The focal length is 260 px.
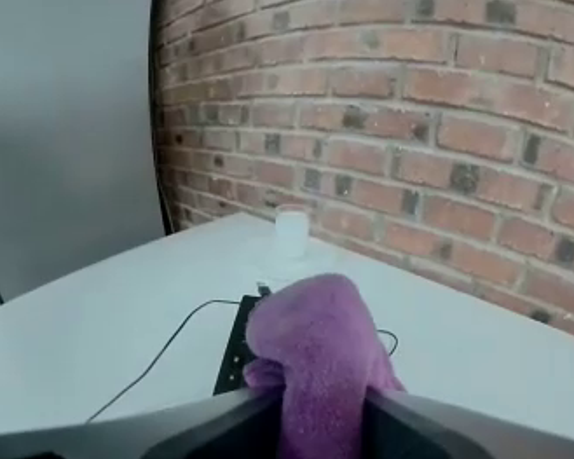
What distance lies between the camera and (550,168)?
0.787ft

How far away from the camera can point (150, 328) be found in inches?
11.25

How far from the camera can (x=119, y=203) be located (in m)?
0.666

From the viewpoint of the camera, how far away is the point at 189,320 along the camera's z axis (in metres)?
0.302

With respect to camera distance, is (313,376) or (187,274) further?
(187,274)

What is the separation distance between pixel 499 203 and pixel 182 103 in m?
0.779

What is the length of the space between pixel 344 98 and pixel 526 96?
0.886 ft

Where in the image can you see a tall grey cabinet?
(37, 98)

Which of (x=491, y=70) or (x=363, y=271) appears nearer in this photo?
(x=491, y=70)

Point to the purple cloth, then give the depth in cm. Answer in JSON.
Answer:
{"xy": [313, 342], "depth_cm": 9.1}

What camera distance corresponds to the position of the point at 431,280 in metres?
0.393

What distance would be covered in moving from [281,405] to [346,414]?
2.5cm

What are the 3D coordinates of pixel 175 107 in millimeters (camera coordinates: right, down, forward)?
(-327, -354, 727)

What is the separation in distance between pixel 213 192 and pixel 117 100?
0.342 meters

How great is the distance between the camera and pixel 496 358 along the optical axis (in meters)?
0.223

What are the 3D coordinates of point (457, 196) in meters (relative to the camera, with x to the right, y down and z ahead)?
(0.248, -0.054, 0.336)

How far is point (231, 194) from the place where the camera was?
2.194 ft

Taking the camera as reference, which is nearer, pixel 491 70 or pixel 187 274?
pixel 491 70

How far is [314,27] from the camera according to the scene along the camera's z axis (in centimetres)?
40.1
